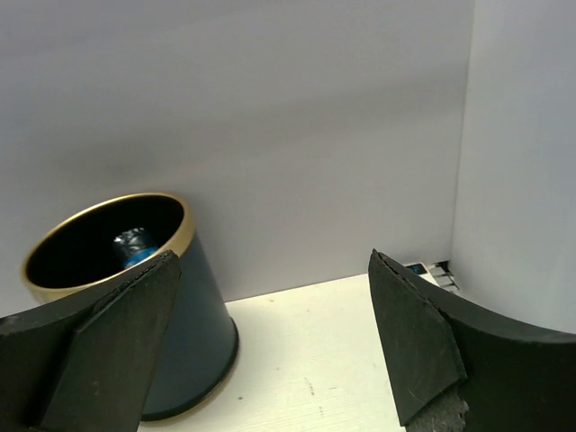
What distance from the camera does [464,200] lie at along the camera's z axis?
63.0 centimetres

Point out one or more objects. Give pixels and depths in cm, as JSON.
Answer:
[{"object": "bin", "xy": [184, 334], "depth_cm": 48.3}]

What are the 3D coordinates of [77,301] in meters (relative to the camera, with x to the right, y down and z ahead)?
(-0.054, 0.021, 0.090)

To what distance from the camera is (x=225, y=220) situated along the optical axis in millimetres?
632

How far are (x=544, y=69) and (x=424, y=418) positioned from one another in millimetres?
467

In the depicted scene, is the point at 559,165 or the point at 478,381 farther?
the point at 559,165

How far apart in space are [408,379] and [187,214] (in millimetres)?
424

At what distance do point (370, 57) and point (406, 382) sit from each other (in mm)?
514

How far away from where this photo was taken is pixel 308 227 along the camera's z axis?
0.659 meters

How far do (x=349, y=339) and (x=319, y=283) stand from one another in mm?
153

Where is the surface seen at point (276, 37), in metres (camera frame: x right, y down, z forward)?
(-0.016, -0.258, 0.490)

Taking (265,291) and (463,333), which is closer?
(463,333)

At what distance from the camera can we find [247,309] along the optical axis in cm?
70.0

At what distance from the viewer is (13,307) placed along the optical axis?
26.50 inches

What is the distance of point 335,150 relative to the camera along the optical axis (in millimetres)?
588

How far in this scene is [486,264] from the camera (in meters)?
0.600

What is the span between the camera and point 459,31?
0.512 m

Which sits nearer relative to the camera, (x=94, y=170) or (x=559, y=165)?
(x=559, y=165)
